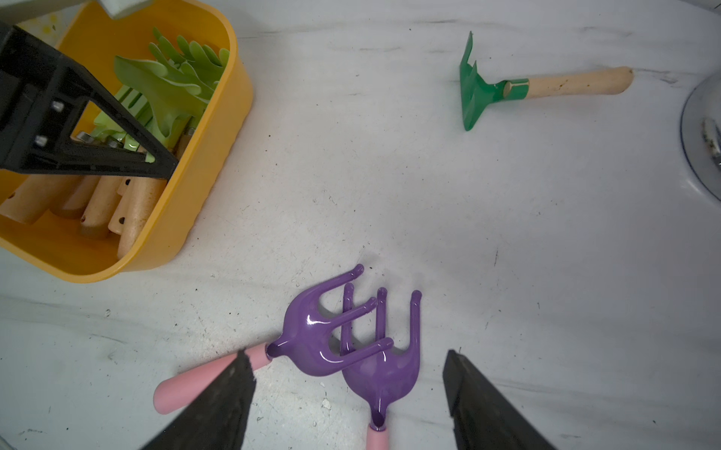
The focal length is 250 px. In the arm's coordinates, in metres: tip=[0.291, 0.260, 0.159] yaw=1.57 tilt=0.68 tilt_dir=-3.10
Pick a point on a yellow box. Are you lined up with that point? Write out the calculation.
Yellow box: pixel (81, 260)
Going straight down, the gripper lands at: (357, 319)
Gap right in the image ~ -0.231 m
Gap up in the image ~ 0.045 m
Image right, in the arm's axes = (cos(yaw), sin(yaw)) = (cos(1.57), sin(1.57)) = (0.001, 1.000)
Image up, in the arm's axes = (-sin(yaw), cos(yaw)) = (-1.000, 0.001)
Move = gap right * image right + gap up * image up = -0.231 * (0.001, 1.000) + 0.045 * (-1.000, 0.001) = (-0.045, -0.231) m
Goal = tip + move = (0.291, 0.260) + (-0.045, -0.231) = (0.246, 0.029) m
Distance to move = sqrt((-0.045)**2 + (-0.231)**2) = 0.235 m
Lined up (within 0.02 m)? 0.235 >= 0.02, so no
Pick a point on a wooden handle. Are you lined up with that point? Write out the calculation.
Wooden handle: pixel (607, 81)
Going straight down, the gripper lands at: (357, 319)
Gap right in the image ~ 0.230 m
Gap up in the image ~ 0.201 m
Image right, in the arm's axes = (cos(yaw), sin(yaw)) = (cos(1.57), sin(1.57)) = (0.001, 1.000)
Image up, in the arm's axes = (-sin(yaw), cos(yaw)) = (-1.000, 0.001)
Move = gap right * image right + gap up * image up = 0.230 * (0.001, 1.000) + 0.201 * (-1.000, 0.001) = (-0.201, 0.230) m
Goal = tip + move = (0.291, 0.260) + (-0.201, 0.230) = (0.090, 0.490) m
Distance to move = sqrt((-0.201)**2 + 0.230**2) = 0.305 m
Lined up (within 0.02 m)? 0.305 >= 0.02, so no
